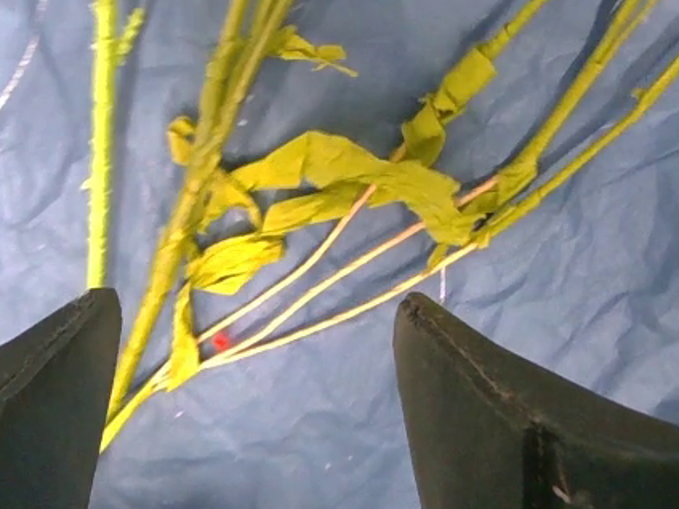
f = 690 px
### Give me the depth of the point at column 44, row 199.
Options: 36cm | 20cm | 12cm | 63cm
20cm

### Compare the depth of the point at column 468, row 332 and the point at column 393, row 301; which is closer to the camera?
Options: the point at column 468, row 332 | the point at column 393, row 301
the point at column 468, row 332

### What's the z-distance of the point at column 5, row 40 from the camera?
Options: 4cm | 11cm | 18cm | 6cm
18cm

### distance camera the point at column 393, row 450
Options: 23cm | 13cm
23cm

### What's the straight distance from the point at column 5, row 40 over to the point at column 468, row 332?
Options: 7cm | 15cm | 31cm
15cm

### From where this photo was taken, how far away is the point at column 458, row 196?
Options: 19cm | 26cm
19cm

